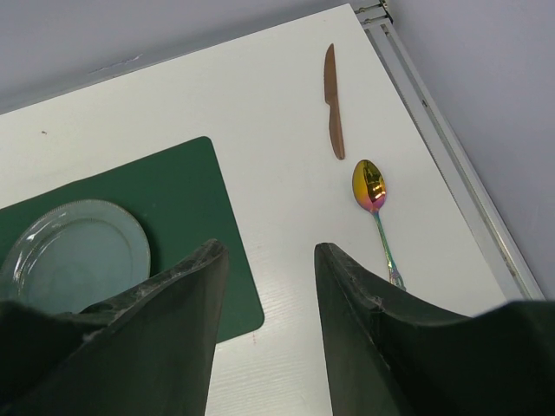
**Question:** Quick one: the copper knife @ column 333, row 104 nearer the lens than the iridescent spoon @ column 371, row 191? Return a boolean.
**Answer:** False

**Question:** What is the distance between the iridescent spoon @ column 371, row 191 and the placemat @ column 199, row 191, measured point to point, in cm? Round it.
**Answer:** I'd say 24 centimeters.

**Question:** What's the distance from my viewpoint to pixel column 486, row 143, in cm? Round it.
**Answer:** Maybe 46 centimeters.

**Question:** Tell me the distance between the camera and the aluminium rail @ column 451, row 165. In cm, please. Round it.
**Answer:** It's roughly 49 centimeters from the lens.

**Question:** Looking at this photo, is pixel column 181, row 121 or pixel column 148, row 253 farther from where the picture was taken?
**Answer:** The farther one is pixel column 181, row 121.

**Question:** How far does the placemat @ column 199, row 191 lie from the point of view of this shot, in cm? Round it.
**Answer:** 50 centimeters, roughly.

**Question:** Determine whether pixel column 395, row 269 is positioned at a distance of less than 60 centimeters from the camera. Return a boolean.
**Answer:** True

